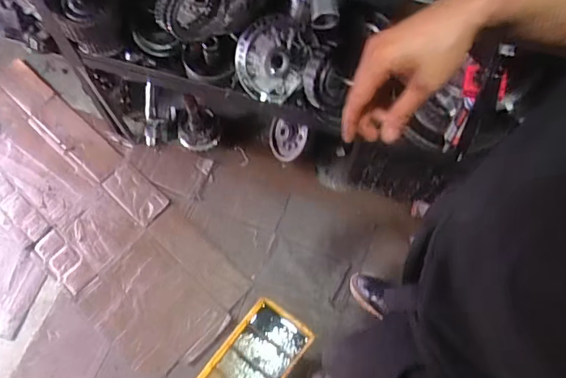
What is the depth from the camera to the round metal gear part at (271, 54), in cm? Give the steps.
Edge pixels: (278, 13), (278, 106)
Actual size across the view: about 21.4 cm
Apparent size = 106 - 13 = 93 px
Focal length: about 470 px
Depth = focal length * actual size / apparent size = 470 * 21.4 / 93 = 108.2 cm
